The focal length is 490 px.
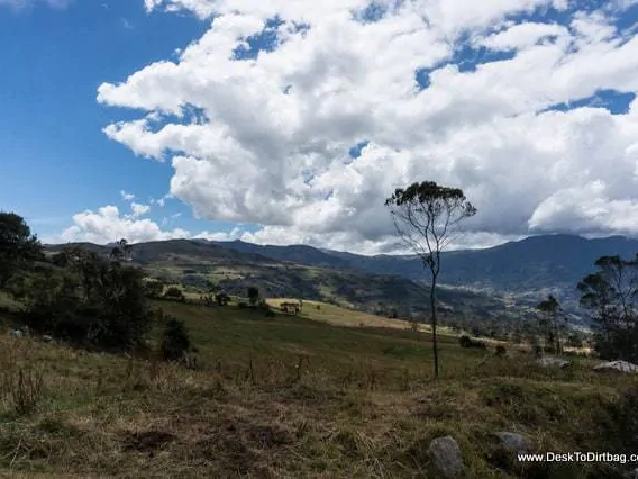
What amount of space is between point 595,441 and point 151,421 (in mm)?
8988

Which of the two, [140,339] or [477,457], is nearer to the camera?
[477,457]

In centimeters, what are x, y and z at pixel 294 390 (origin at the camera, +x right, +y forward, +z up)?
(-58, 1173, -359)

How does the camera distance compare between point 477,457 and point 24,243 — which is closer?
point 477,457

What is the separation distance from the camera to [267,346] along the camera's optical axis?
71.5 metres

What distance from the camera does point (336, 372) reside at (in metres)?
15.7

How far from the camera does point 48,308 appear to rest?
43.8 metres

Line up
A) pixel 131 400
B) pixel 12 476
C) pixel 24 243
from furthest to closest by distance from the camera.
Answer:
pixel 24 243 → pixel 131 400 → pixel 12 476

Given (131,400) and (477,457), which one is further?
(131,400)

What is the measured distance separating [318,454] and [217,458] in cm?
170

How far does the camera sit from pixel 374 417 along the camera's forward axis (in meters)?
10.1

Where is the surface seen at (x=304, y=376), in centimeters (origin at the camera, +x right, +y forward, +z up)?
(-38, 1329, -367)

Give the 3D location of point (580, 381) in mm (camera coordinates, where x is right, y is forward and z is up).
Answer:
(7663, 14616, -4173)

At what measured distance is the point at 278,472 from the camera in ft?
25.3

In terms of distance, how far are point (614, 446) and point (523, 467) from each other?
295 cm

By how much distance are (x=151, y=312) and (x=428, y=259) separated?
97.1 feet

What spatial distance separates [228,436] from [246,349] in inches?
2205

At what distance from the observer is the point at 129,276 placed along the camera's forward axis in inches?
1962

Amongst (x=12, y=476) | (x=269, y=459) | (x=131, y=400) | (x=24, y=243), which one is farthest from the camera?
(x=24, y=243)

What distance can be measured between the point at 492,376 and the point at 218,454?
9.85 meters

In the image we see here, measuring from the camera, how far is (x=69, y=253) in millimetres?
48318

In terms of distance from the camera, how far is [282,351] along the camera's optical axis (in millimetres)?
68123

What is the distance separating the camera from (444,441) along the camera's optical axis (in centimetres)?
871
